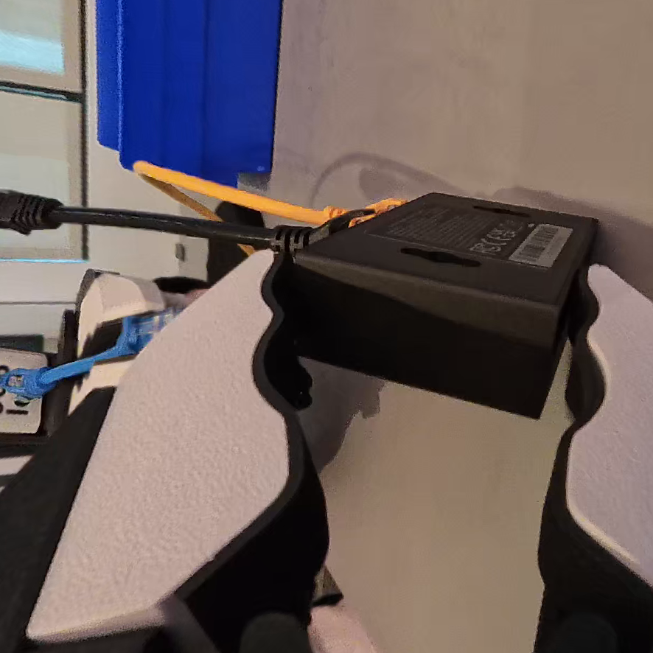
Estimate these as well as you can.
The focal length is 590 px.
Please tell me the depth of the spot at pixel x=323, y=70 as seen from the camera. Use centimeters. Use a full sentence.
From where the picture was taken, the spot at pixel x=323, y=70 is about 35.9 cm away.
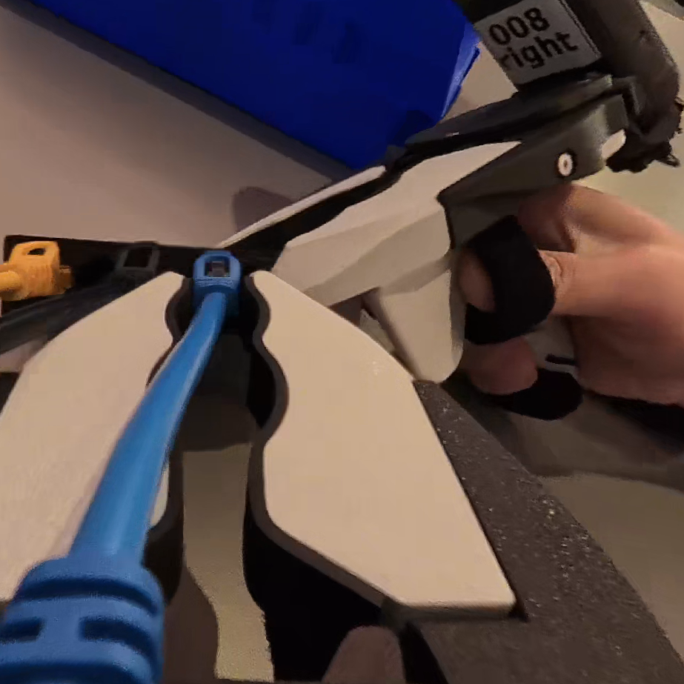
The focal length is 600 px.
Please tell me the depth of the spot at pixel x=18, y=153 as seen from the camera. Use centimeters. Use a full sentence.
From where the picture was taken, the spot at pixel x=18, y=153 is about 24.6 cm away.
